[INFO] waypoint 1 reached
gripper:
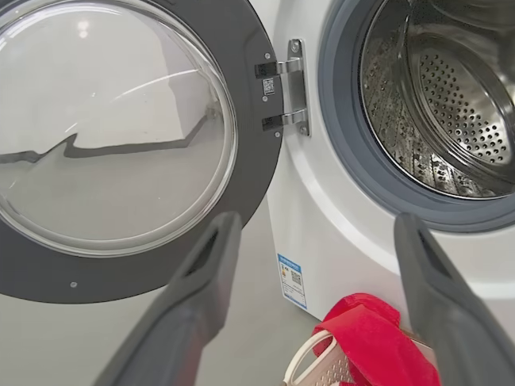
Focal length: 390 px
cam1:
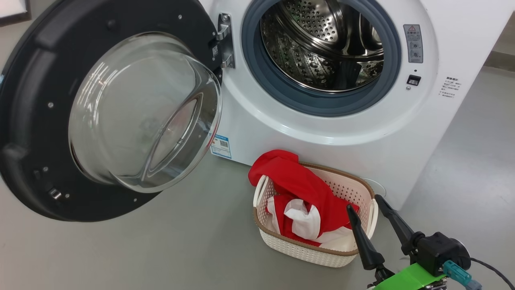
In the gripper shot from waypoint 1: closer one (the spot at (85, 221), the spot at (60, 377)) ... the spot at (85, 221)
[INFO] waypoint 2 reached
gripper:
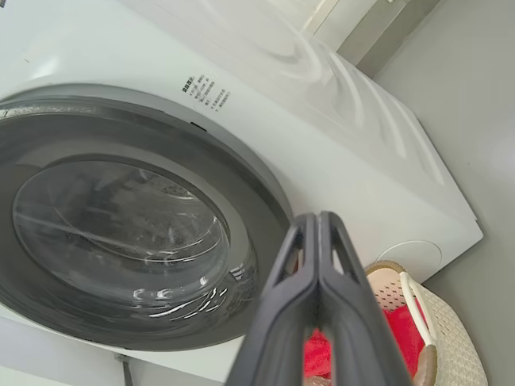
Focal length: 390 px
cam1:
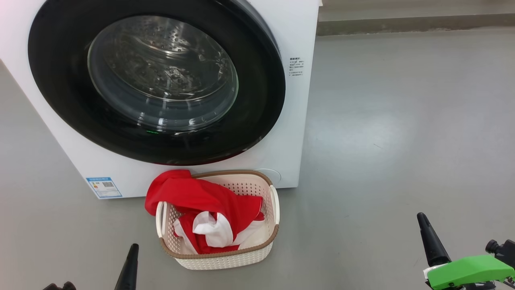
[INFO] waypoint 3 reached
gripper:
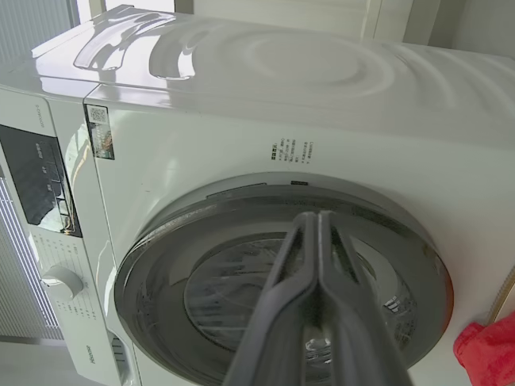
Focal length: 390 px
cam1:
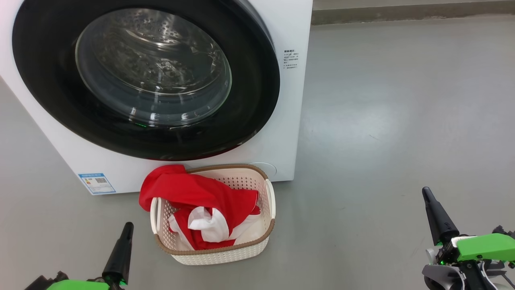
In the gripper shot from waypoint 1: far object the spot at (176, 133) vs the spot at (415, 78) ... the spot at (415, 78)
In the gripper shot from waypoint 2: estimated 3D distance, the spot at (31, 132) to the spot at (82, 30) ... 12 cm
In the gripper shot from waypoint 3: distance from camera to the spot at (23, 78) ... 49 cm
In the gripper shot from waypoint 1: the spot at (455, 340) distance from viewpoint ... 7 cm
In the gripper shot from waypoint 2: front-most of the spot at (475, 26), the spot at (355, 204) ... the spot at (355, 204)
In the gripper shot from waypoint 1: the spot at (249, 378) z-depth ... 70 cm
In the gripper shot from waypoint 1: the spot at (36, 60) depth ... 41 cm
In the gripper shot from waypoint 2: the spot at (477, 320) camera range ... 57 cm
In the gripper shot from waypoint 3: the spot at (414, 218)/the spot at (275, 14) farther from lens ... the spot at (275, 14)
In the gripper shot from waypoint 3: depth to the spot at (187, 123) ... 45 cm
